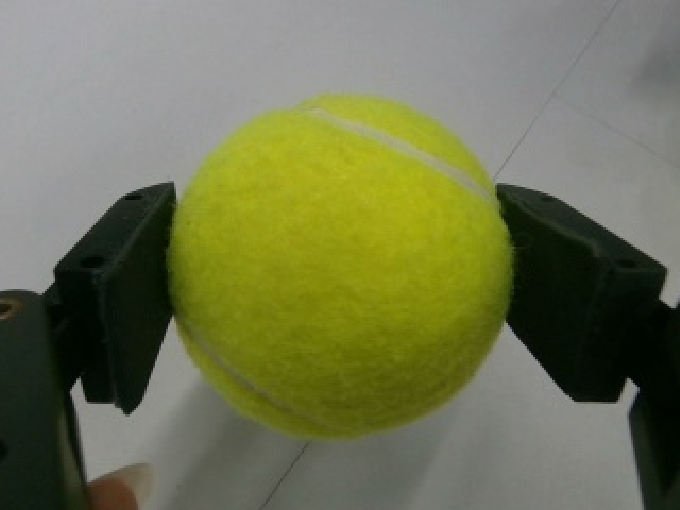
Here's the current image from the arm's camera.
Query: Check whether the width of the yellow-green tennis ball located at column 338, row 249 is under 6.3in.
Result: yes
